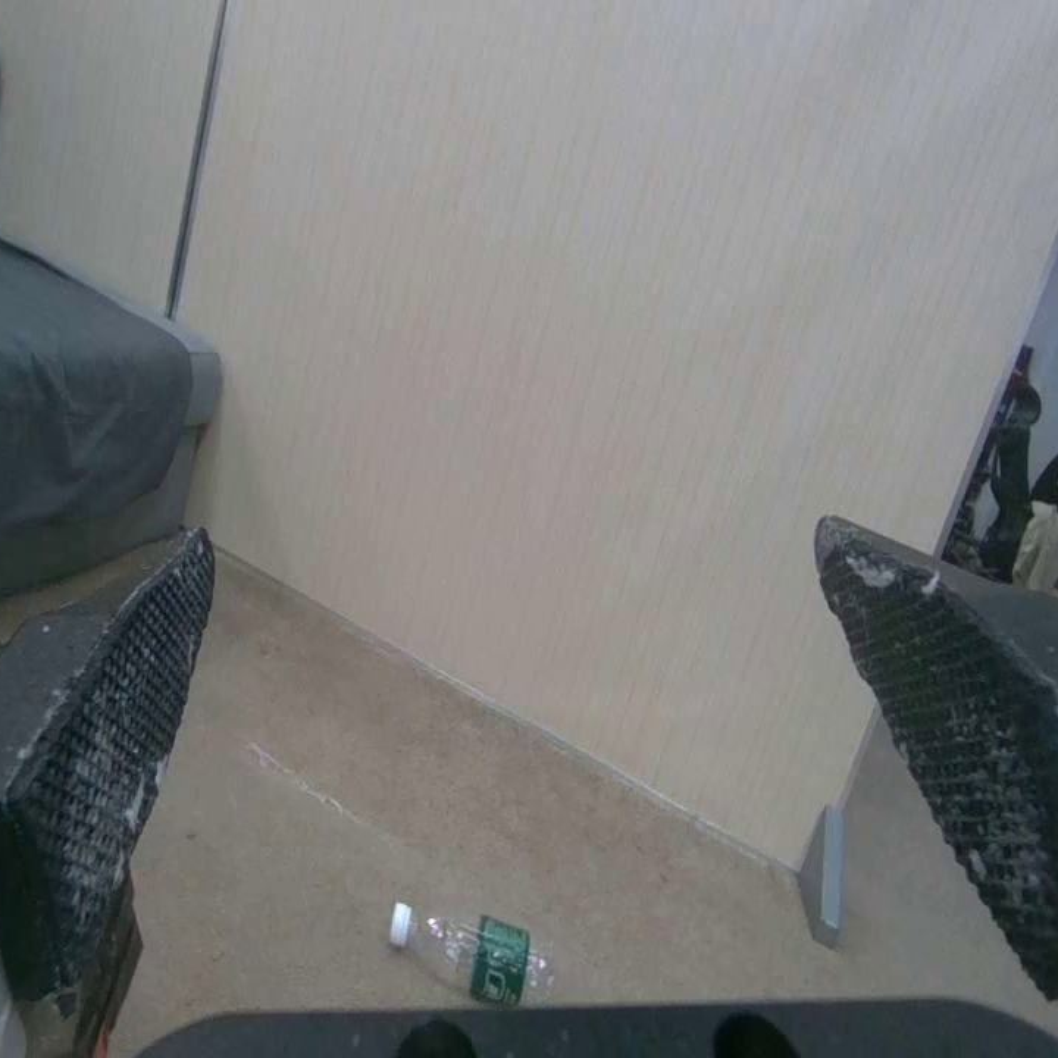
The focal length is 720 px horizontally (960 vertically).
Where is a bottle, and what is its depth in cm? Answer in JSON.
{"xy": [484, 957], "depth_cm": 75.5}
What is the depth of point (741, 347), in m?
1.106
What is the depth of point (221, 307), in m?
1.347
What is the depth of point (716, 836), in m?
1.236
